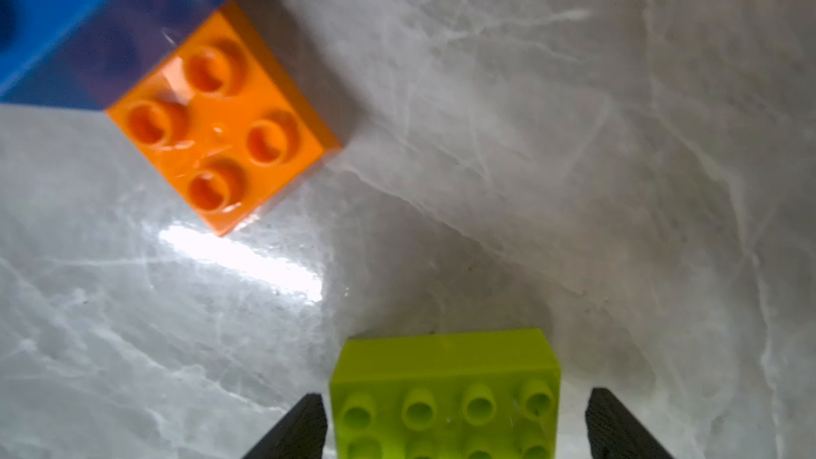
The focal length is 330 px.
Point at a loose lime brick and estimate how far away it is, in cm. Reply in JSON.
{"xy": [445, 423], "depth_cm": 9.2}
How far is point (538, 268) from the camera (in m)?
0.106
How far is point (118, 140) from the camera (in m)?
0.088
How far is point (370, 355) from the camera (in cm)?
9.8
